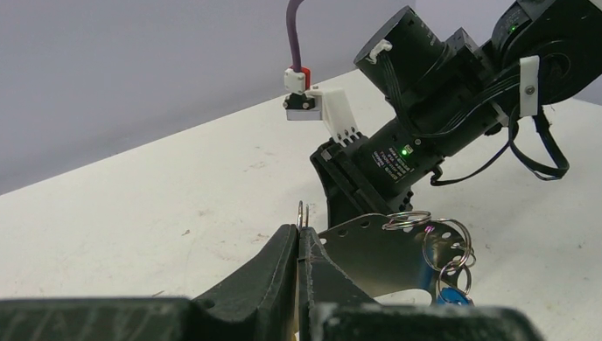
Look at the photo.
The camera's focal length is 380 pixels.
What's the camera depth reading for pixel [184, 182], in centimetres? About 55.9 cm
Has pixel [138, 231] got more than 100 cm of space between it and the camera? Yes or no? No
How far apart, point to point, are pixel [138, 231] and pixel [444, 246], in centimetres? About 42.4 cm
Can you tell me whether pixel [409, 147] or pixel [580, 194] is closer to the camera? Pixel [409, 147]
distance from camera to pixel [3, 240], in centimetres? About 49.4 cm
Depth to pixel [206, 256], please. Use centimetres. About 42.5 cm
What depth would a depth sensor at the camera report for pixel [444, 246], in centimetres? About 14.8 cm
